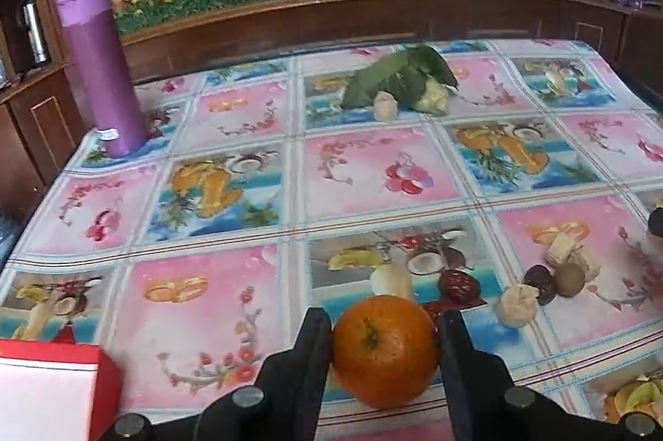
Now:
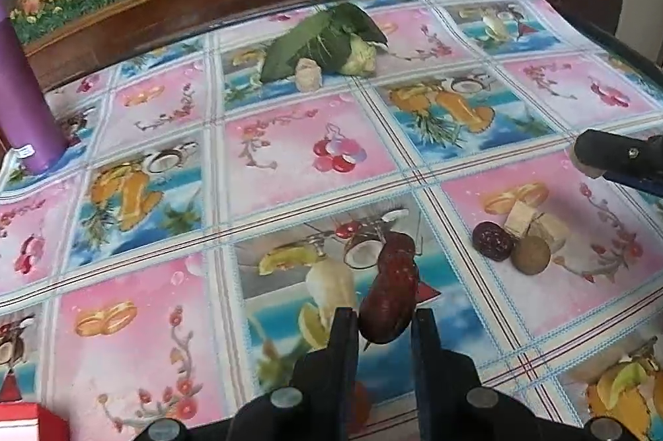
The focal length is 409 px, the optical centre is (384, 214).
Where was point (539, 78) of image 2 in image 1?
[591, 132]
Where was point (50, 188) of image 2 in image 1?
[129, 172]
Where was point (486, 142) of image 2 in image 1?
[539, 183]
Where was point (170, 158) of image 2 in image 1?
[252, 162]
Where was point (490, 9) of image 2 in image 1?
[553, 65]
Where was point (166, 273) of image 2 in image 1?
[241, 258]
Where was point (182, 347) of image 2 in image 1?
[248, 321]
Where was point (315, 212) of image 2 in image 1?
[384, 223]
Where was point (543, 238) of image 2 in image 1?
[580, 266]
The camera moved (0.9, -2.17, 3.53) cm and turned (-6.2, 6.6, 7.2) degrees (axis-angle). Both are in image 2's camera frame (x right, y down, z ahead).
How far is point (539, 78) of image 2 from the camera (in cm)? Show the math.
Same point in image 1: (591, 132)
Lens distortion: too large to triangulate
Depth ≈ 38.2 cm
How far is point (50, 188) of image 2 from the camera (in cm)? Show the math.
Same point in image 1: (129, 172)
Lens distortion: too large to triangulate
Depth ≈ 30.6 cm
